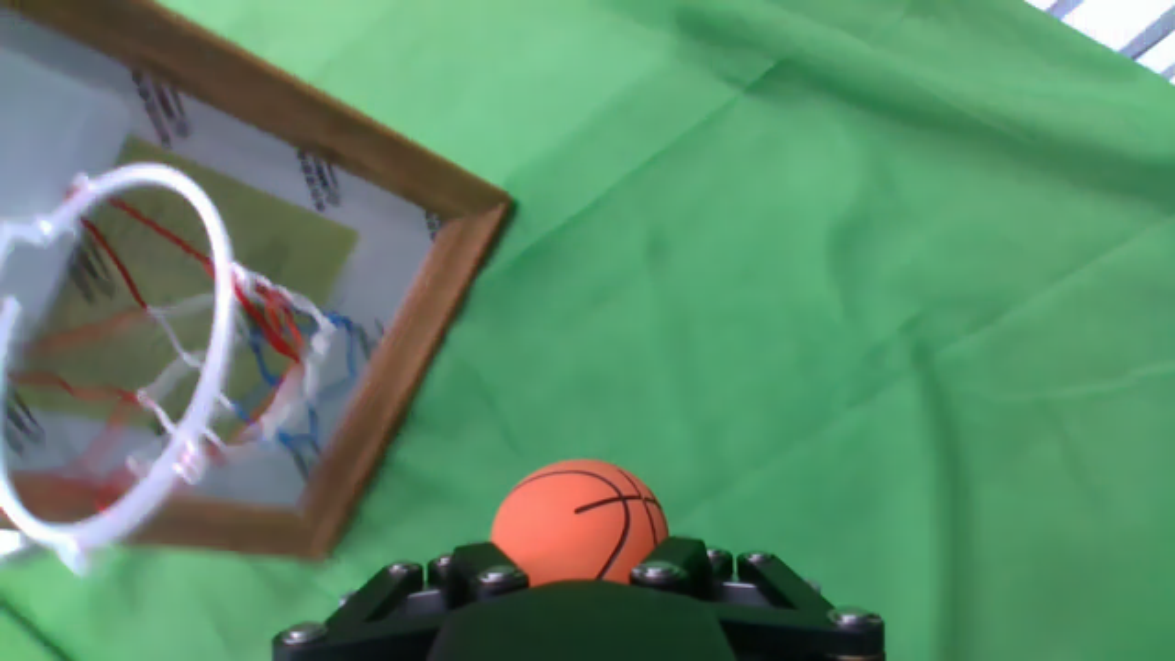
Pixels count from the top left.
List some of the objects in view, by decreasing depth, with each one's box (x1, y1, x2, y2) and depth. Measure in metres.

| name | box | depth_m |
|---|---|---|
| wooden framed box | [0, 0, 510, 558] | 0.474 |
| toy basketball hoop | [0, 163, 336, 573] | 0.294 |

